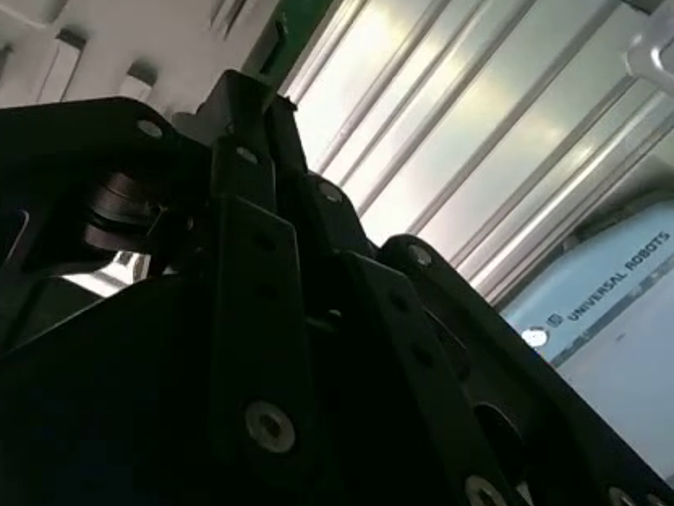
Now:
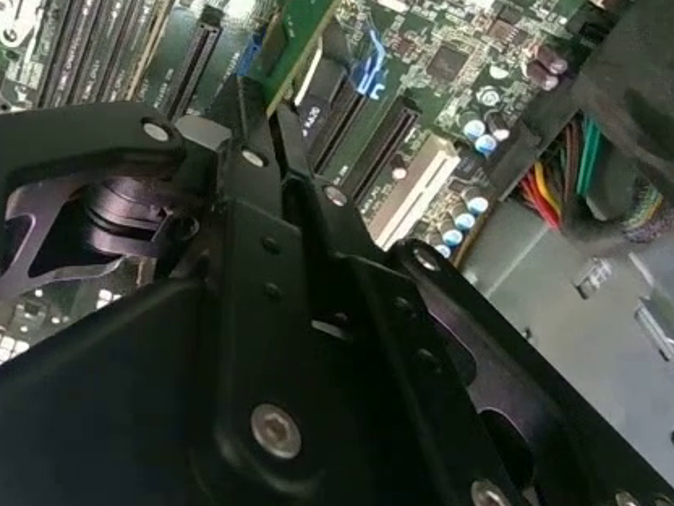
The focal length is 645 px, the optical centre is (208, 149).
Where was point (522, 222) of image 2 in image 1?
out of view
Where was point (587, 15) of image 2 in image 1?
out of view
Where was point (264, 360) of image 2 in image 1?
on the gripper
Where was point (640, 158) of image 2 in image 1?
out of view
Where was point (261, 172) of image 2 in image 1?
moved
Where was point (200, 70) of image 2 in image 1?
out of view
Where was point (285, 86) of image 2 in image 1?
moved
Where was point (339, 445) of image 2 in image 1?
on the gripper
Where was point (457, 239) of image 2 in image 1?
out of view
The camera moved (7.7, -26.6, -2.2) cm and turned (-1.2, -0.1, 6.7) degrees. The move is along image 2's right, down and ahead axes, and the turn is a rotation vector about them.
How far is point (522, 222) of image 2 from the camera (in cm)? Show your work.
Match in image 1: out of view, so can't triangulate
Depth by eye ≈ 25.2 cm
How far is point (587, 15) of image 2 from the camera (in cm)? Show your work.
Match in image 1: out of view, so can't triangulate
Depth by eye ≈ 22.4 cm
